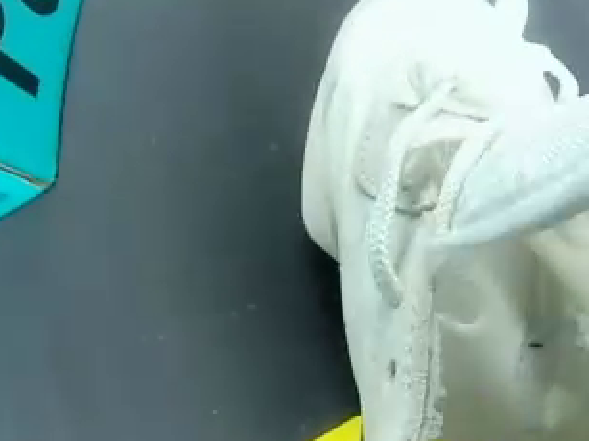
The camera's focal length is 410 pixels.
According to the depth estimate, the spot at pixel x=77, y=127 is 0.22m from the camera.
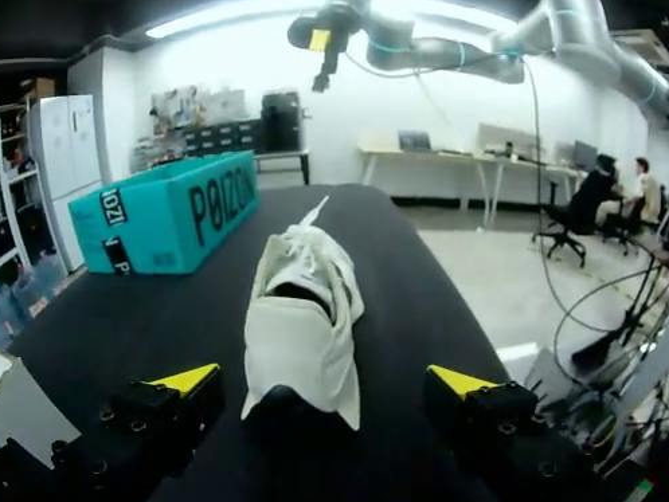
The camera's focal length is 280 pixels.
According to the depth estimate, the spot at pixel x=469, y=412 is 0.07m from the camera.
